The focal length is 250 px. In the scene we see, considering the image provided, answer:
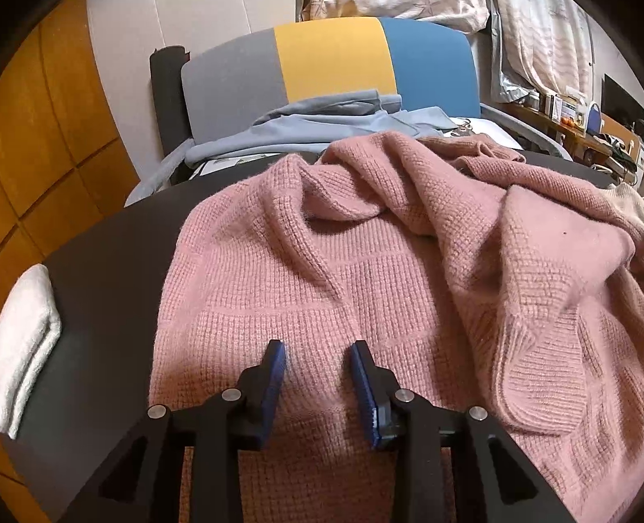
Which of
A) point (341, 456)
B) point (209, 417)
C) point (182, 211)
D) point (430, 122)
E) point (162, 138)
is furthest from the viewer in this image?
point (162, 138)

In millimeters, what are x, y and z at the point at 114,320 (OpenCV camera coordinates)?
(-201, 53, 180)

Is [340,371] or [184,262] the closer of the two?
[340,371]

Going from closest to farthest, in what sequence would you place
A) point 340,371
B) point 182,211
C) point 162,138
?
point 340,371 < point 182,211 < point 162,138

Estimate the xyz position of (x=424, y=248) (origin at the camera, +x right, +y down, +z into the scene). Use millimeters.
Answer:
(67, -9, 156)

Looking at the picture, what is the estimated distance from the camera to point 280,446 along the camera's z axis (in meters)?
0.088

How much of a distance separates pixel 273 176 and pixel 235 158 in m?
0.575

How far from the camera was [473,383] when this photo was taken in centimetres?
9.6

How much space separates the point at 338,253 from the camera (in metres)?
0.166

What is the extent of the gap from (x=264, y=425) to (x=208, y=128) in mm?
970

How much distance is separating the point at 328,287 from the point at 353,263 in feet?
0.086

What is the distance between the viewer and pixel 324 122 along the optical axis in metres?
0.652

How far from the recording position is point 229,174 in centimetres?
36.0

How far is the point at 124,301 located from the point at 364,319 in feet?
0.762

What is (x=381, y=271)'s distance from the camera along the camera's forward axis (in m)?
0.149

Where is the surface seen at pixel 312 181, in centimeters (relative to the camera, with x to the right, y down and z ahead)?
(-0.6, -5.2, 16.1)

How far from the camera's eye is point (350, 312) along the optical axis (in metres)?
0.134

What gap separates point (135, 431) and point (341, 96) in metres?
0.816

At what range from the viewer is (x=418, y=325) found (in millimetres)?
123

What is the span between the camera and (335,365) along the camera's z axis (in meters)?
0.112

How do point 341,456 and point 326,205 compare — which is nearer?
point 341,456

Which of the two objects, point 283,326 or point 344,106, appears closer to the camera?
point 283,326

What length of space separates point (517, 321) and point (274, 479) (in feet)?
0.404
